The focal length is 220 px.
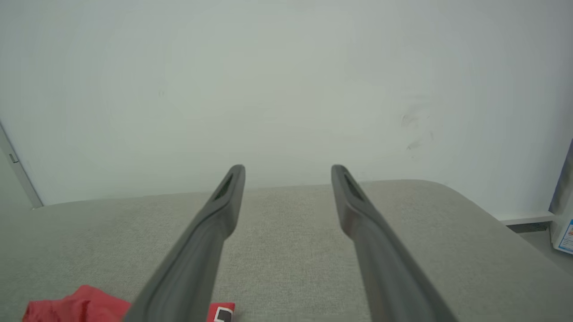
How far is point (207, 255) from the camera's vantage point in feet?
0.223

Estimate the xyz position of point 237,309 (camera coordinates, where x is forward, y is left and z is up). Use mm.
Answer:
(239, 53, -167)

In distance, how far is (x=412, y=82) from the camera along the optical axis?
0.606 meters

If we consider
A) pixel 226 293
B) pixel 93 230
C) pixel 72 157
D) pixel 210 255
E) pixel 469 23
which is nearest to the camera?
pixel 210 255

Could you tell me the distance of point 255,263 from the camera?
0.969ft

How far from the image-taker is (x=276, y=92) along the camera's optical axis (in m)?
0.635

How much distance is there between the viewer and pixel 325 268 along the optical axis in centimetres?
28.1

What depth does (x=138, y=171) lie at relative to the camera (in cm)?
75.5

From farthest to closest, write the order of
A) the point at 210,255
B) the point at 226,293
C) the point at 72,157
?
the point at 72,157
the point at 226,293
the point at 210,255

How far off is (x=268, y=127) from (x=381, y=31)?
0.400m

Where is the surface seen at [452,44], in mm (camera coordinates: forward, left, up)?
(569, -449, 306)

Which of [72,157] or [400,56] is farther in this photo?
[72,157]

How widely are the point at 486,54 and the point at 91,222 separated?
1.043 metres

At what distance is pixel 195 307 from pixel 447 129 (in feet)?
2.576

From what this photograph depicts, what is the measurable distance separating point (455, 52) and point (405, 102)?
177mm

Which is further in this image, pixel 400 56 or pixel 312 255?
pixel 400 56

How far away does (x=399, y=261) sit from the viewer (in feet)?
0.206

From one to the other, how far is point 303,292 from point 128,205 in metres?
0.474

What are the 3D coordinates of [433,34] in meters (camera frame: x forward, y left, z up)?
(0.565, -0.392, 0.327)

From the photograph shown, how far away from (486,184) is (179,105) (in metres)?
1.012

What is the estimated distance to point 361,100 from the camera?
630 mm

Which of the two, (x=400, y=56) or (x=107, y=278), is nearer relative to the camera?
(x=107, y=278)

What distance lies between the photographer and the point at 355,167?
69.5 centimetres
